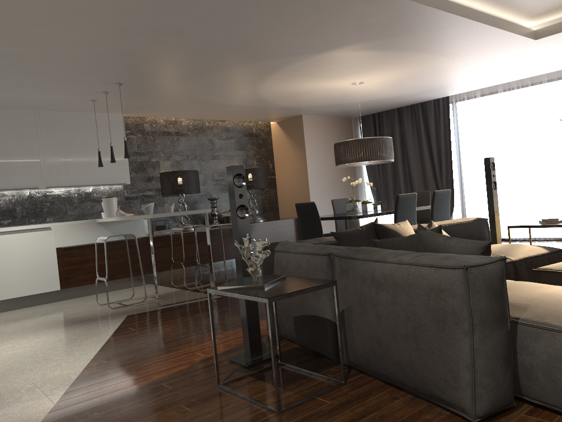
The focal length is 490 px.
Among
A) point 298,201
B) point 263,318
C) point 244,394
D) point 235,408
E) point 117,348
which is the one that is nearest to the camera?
point 235,408

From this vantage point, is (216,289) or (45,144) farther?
(45,144)

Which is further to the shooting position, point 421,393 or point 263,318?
point 263,318

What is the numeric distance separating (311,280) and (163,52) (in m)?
3.03

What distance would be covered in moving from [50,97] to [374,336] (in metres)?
5.31

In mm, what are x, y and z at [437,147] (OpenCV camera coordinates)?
(2770, -1130, 8505)

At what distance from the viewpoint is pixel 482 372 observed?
198 centimetres

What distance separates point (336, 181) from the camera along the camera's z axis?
9.21m

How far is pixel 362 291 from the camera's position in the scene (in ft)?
8.49

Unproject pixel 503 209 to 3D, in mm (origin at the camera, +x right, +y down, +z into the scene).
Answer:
(3701, -31, 7860)

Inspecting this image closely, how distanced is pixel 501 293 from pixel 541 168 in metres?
6.30

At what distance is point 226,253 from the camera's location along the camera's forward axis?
8.00 m

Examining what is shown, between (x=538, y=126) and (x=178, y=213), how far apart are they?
561cm

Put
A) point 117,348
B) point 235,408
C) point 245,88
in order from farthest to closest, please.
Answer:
point 245,88 > point 117,348 > point 235,408

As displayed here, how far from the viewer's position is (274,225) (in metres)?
8.57

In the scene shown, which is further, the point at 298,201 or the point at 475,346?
the point at 298,201

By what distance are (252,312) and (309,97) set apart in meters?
4.67

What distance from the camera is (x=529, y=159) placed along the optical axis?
751cm

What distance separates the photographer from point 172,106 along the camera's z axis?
285 inches

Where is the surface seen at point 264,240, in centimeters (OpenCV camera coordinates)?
(-9, 17, 277)

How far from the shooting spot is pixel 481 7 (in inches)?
179

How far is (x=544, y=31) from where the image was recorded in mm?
4990

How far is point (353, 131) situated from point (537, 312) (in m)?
7.74
